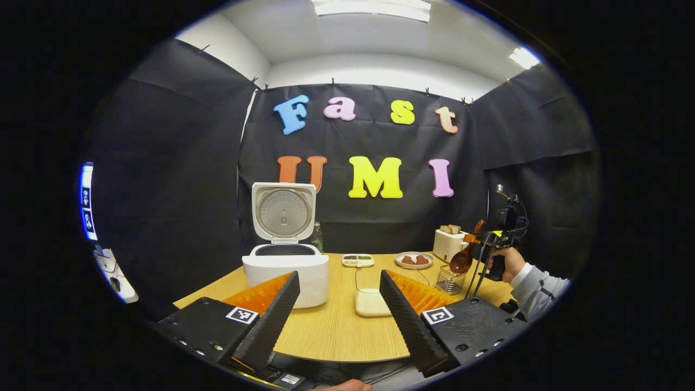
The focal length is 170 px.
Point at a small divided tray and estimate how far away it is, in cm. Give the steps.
Pixel: (358, 260)
Endpoints: (341, 260), (374, 260)
Apparent span = 374 - 341 = 33 px
True span ≈ 14.8 cm
Distance from the camera = focal length × true span / apparent span = 170 × 14.8 / 33 = 76.2 cm
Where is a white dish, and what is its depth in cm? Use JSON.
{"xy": [372, 302], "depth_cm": 36.1}
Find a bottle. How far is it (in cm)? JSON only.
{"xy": [317, 237], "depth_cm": 76.7}
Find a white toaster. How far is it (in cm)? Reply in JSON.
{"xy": [448, 244], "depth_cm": 65.0}
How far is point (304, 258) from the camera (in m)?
0.400
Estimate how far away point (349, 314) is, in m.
0.356
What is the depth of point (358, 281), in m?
0.559
